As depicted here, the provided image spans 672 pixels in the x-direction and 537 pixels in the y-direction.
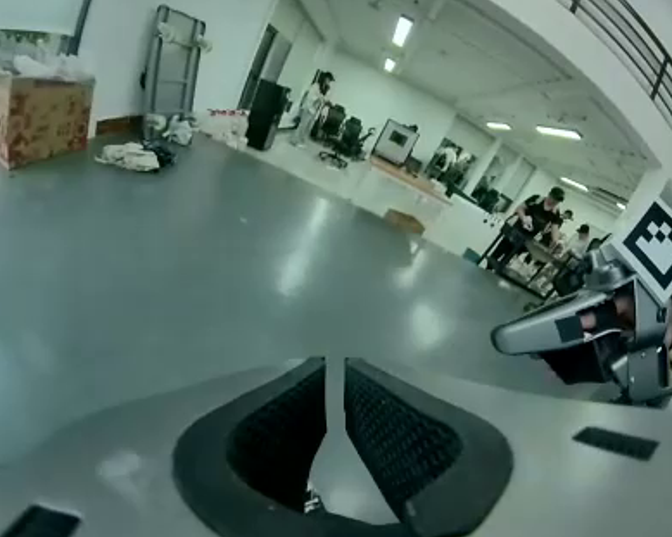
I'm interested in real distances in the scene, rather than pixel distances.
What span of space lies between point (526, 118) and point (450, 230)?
116.65 inches

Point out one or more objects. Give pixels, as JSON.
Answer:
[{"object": "cardboard box", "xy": [37, 120]}]

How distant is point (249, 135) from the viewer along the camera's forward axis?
3524 millimetres

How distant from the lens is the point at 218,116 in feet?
8.802

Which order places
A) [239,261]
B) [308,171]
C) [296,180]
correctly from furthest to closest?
[308,171] → [296,180] → [239,261]

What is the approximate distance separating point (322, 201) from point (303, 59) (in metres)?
4.776

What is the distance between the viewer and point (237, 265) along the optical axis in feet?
3.788

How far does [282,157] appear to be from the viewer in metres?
3.986

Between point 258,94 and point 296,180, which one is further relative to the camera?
point 258,94

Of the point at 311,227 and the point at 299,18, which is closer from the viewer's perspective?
the point at 311,227

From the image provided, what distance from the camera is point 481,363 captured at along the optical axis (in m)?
1.312

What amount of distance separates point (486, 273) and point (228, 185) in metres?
2.665

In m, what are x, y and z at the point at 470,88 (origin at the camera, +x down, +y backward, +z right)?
(-3.741, -4.401, 2.897)

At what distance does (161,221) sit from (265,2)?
127.50 inches

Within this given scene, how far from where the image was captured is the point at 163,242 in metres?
1.029

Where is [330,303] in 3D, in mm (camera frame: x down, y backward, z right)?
(163, -1228, -24)

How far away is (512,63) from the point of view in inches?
99.96

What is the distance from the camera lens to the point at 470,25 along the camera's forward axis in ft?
7.182
